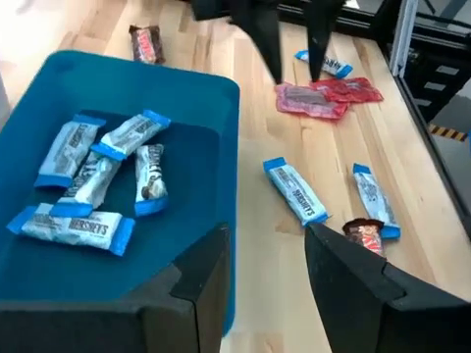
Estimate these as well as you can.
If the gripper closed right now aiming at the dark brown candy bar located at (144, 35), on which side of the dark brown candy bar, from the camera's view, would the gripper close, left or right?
Right.
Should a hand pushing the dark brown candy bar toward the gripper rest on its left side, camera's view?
Yes.
